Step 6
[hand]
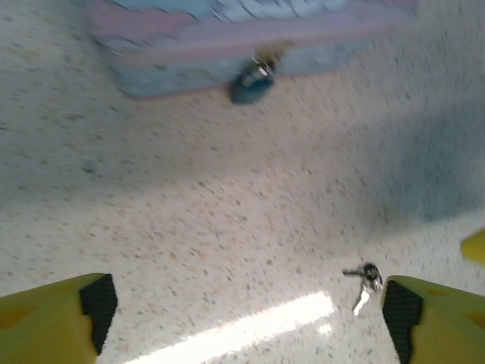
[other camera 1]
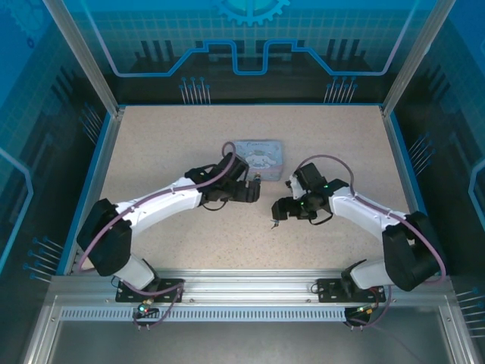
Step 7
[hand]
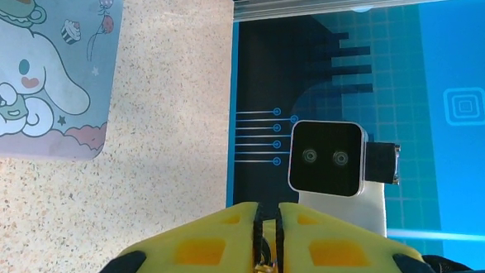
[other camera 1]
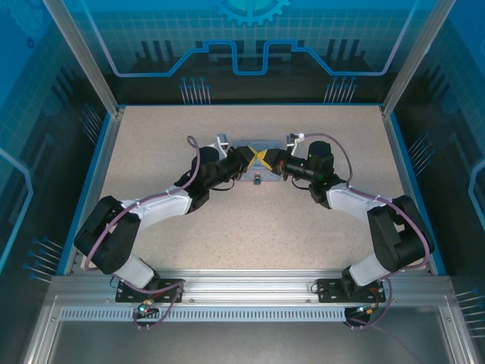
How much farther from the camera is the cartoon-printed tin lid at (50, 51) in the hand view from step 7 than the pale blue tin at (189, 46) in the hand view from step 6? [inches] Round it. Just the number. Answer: 2
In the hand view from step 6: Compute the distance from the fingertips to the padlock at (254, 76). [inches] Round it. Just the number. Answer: 5
